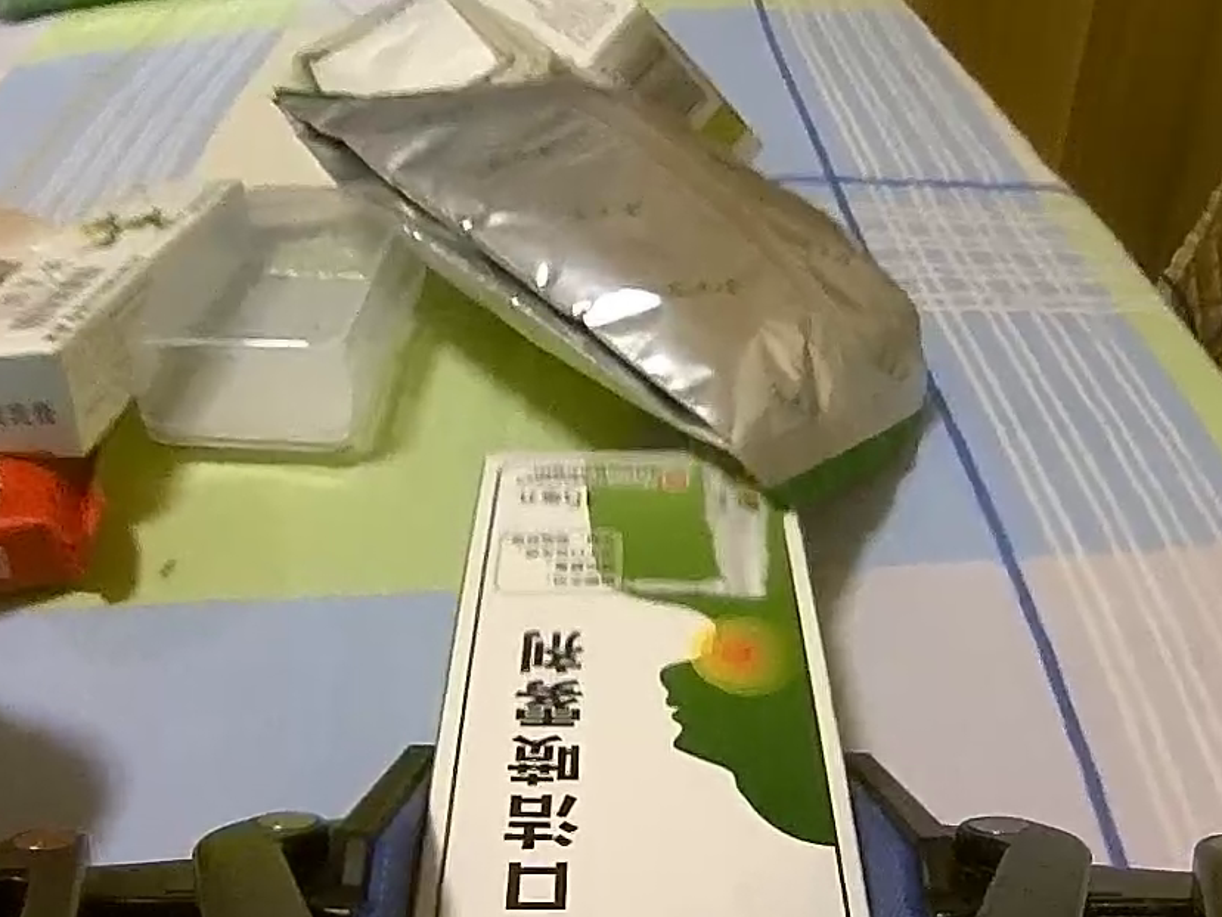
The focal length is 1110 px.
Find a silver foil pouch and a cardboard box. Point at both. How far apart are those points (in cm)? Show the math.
Silver foil pouch: at (670, 272), depth ≈ 21.8 cm
Cardboard box: at (638, 898), depth ≈ 11.5 cm
Gap in the image plane ≈ 9.0 cm
Depth gap = 21.8 - 11.5 = 10.3 cm
Straight-line distance = √(gap in the image plane² + depth gap²) = √(9.0² + 10.3²) = 13.7 cm
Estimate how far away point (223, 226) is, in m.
0.292
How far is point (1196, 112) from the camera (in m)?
0.841
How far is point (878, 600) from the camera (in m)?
0.223
